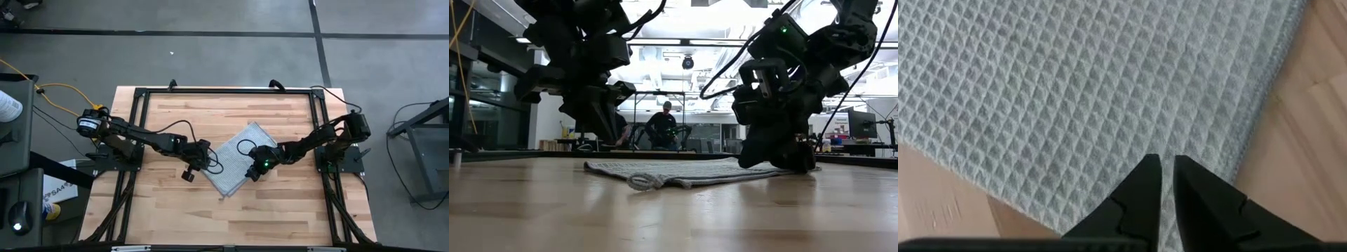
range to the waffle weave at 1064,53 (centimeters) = 17
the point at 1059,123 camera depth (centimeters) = 17
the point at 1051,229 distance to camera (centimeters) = 16
